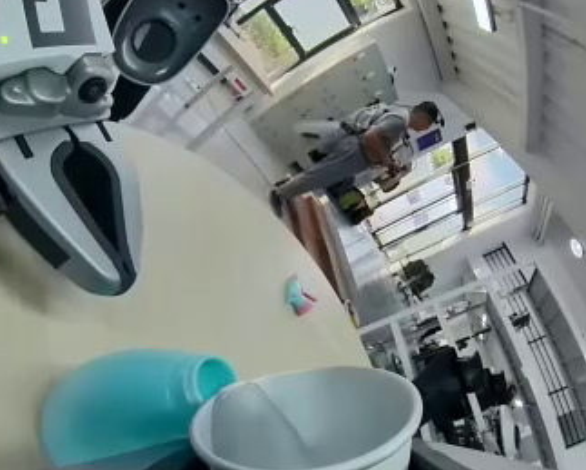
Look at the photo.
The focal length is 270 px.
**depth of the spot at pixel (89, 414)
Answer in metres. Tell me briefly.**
Somewhere near 0.099 m.

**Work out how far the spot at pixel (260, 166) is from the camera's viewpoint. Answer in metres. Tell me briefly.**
3.339 m.

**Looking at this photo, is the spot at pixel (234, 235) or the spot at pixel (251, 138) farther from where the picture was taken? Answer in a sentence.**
The spot at pixel (251, 138) is the more distant one.

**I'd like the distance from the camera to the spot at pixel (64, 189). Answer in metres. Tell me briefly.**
0.128 m from the camera.

